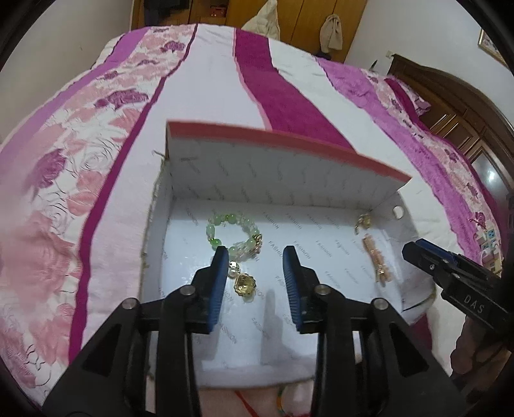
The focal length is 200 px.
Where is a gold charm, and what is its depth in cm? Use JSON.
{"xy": [245, 284], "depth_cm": 14.6}
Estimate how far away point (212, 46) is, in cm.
64.0
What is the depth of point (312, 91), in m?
0.559
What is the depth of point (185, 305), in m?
0.068
